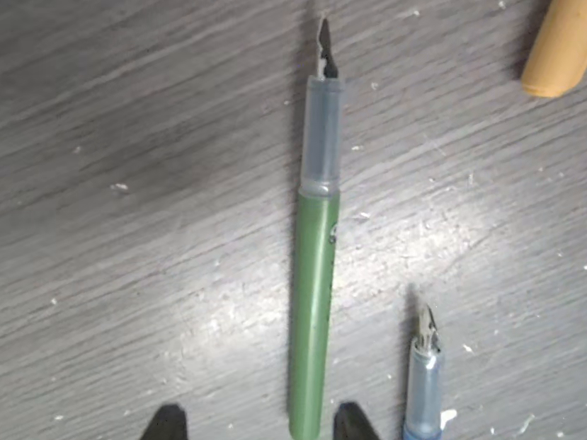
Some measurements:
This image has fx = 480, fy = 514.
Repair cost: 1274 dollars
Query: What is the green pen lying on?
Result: The green pen is lying on a grey surface with a wood-grain look.
Query: The point at (212, 86) closer than the point at (88, 381)?
Result: Yes
Query: is the dark green pen at (314, 301) closer than 0.2 meters to the camera
Result: Yes
Query: Camera distance of the point at (280, 390)?
Result: I'd say 0.165 meters.
Query: What's the distance to the point at (336, 1) from the camera position?
Result: The point at (336, 1) sits about 0.123 meters away.
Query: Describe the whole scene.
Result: A green pen with a clear grip and a metal nib lies on a grey wood-grain surface dotted with small pale specks. Part of a second pen with a metal nib and a bluish body shows at the lower right, and a tan-orange rounded object is cut off at the upper right. Two dark, blurry gripper tips show at the bottom edge.
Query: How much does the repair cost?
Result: 1274 dollars
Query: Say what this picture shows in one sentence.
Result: It shows a close view from above of nib pens on a grey wood-grain surface, with a gripper's tips at the bottom edge.
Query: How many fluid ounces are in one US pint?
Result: 16 fluid ounces
